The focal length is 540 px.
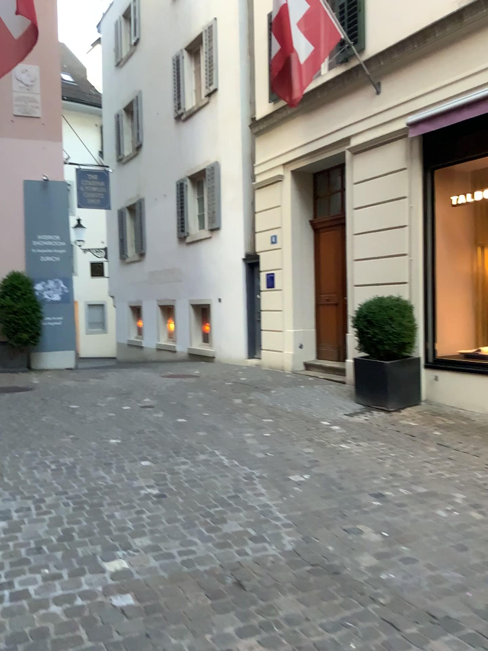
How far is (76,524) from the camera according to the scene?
307 centimetres

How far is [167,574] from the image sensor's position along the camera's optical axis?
2.58 m

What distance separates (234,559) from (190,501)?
817mm

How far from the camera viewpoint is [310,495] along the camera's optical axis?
3.72 metres

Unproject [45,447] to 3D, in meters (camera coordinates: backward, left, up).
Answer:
(-4.61, 1.68, -1.10)

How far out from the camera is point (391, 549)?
295 cm

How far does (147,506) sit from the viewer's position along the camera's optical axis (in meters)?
3.39

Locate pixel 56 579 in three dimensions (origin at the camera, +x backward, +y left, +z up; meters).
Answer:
(-2.47, 0.85, -1.19)

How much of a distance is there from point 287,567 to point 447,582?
78 centimetres

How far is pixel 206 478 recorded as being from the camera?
3.98 metres

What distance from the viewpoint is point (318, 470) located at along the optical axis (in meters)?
4.29

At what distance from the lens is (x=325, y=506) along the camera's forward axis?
3547 mm

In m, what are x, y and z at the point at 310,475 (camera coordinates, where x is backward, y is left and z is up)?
(-4.16, -0.51, -1.20)

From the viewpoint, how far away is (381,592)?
8.22 feet
